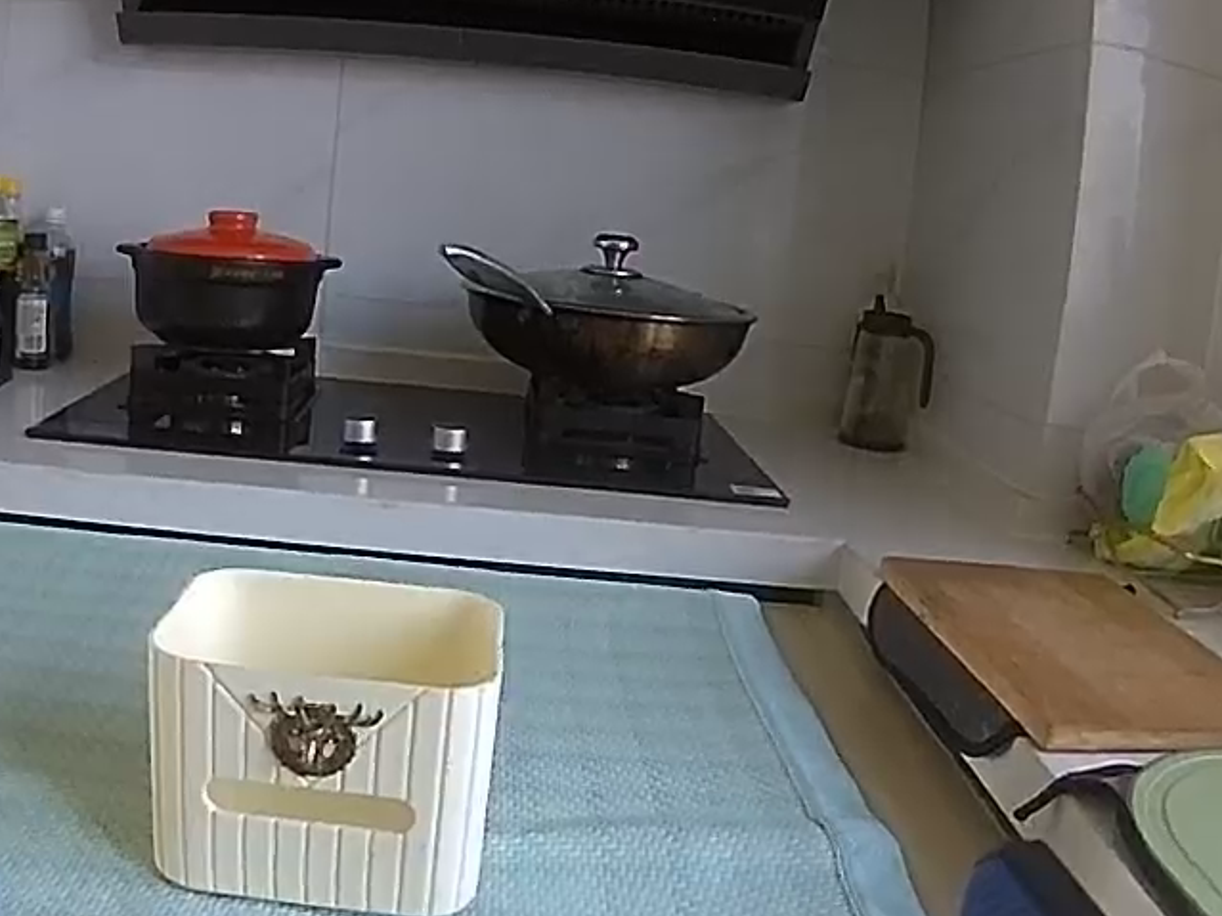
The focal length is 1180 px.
**Question:** Tapping the wooden cutting board at <1089, 670> on its left edge sends it which way, toward the centre or away from the centre of the image?
**Answer:** away from the centre

**Question:** Would you be wrong to say the wooden cutting board at <1089, 670> is in neither the centre nor the left of the picture?
**Answer:** no

